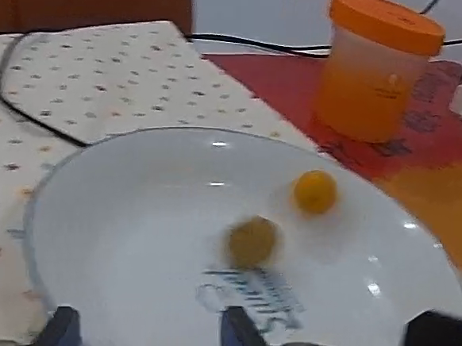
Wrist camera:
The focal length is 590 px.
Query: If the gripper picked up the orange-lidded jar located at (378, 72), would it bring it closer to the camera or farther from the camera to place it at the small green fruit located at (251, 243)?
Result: closer
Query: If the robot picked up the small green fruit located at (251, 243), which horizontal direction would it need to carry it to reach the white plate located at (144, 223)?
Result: left
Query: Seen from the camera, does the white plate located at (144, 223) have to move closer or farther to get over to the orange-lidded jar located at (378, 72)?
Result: farther
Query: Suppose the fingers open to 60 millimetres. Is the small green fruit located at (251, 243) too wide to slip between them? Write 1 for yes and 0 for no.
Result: 0
